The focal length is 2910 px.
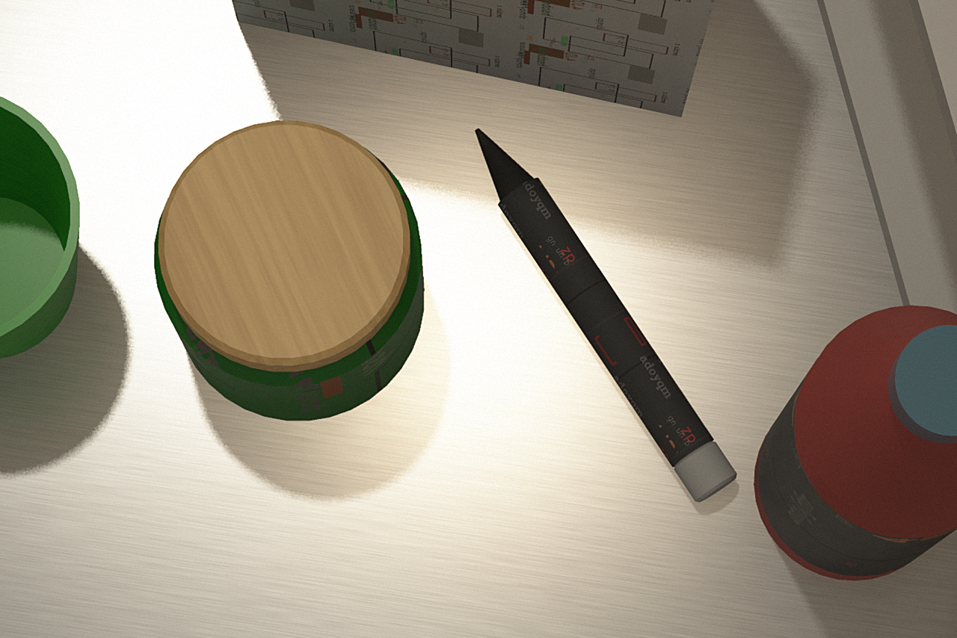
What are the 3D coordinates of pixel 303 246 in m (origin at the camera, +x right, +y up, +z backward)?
(-0.054, 0.022, -0.892)

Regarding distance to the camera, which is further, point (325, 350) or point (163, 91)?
point (163, 91)

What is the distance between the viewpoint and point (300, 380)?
903 millimetres

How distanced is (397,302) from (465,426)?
0.295 feet

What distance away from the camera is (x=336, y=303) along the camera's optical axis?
35.00 inches

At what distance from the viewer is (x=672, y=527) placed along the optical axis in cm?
97.2

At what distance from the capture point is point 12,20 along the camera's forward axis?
100.4 cm

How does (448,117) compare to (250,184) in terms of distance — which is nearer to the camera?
(250,184)

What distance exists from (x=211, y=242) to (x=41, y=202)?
10.4cm

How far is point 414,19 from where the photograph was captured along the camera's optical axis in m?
0.954

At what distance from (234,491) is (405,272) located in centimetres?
12.3

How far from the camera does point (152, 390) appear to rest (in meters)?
0.980

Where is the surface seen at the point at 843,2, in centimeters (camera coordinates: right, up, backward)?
(12.5, 10.8, -99.5)

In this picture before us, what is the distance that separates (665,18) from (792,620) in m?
0.211

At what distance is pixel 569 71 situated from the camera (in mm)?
974

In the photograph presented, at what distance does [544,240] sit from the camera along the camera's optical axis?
0.974 meters
